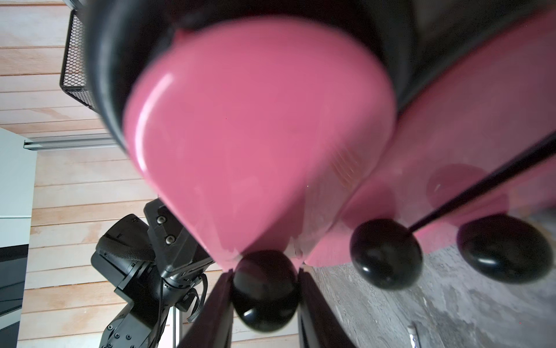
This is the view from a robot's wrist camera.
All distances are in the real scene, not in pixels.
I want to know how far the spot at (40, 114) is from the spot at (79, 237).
37.7 centimeters

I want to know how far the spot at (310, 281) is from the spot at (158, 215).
15.7 centimeters

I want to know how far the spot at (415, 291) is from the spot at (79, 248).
92.1 centimeters

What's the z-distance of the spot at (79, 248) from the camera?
65.7 centimeters

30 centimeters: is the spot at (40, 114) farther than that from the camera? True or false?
true

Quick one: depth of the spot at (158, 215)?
18.4 centimeters

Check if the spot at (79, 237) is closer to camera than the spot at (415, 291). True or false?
false

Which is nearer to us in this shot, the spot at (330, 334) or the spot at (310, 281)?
the spot at (330, 334)

